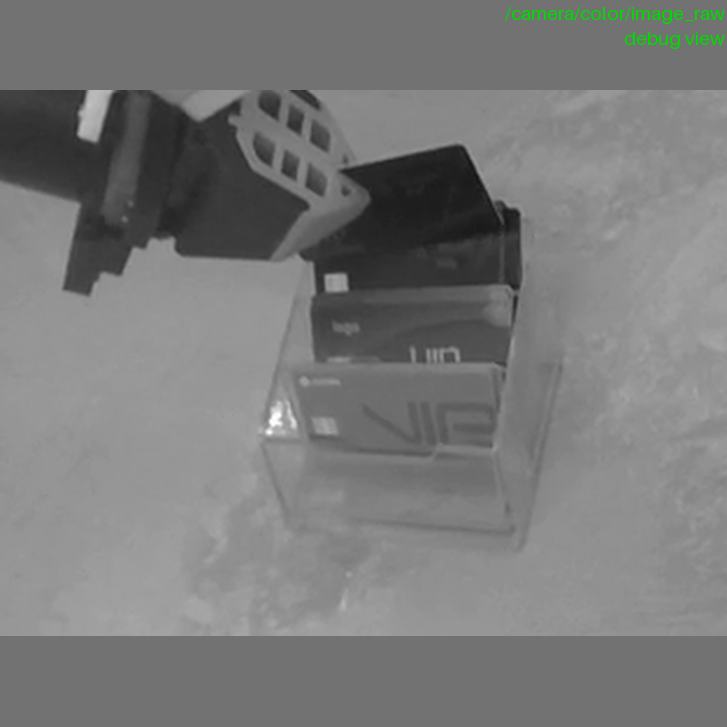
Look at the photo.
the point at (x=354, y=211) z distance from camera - 33.9 centimeters
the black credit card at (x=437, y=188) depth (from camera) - 36.3 centimeters
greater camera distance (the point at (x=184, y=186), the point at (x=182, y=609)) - the point at (x=182, y=609)
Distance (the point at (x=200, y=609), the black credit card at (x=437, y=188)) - 20.2 centimeters
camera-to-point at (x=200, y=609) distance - 38.9 centimeters
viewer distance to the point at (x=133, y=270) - 56.7 centimeters
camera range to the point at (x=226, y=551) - 40.5 centimeters
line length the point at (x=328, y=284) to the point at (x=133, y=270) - 20.7 centimeters
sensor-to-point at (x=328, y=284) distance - 40.6 centimeters
